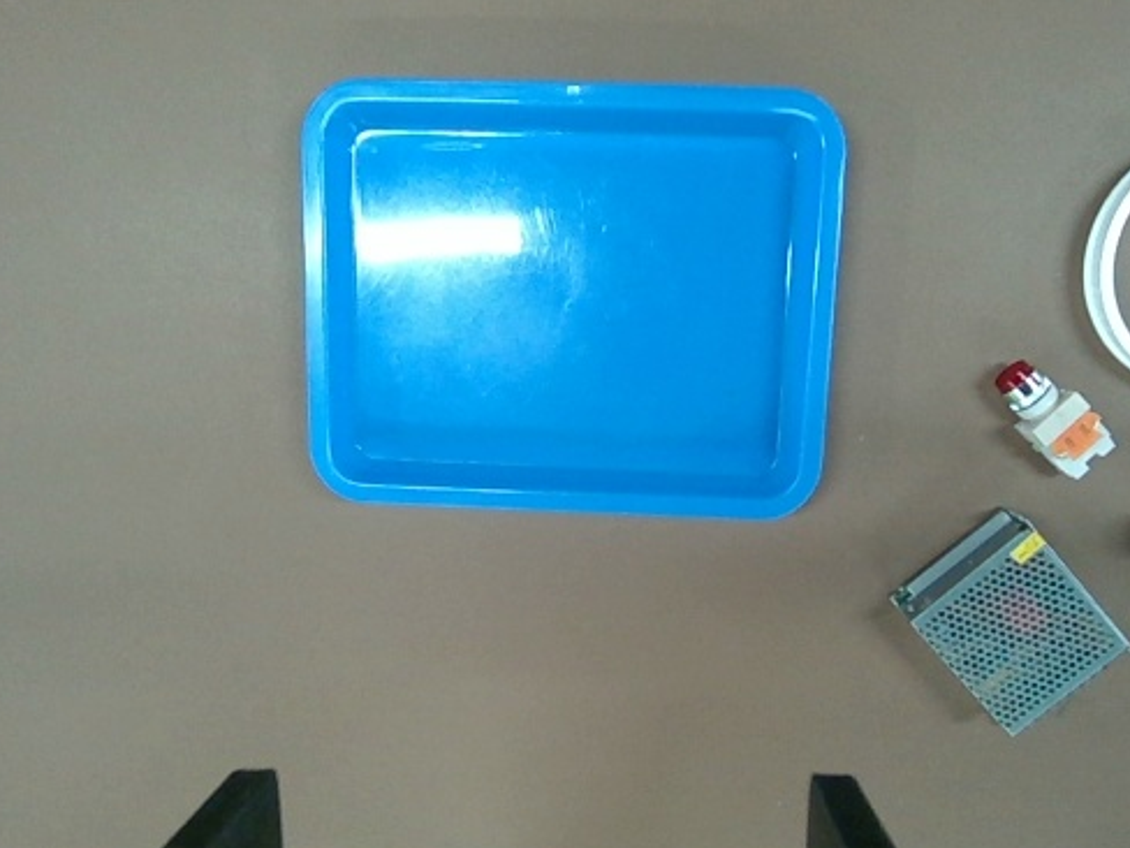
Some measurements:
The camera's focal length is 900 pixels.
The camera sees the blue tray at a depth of 582 millimeters.
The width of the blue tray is 332 millimeters.
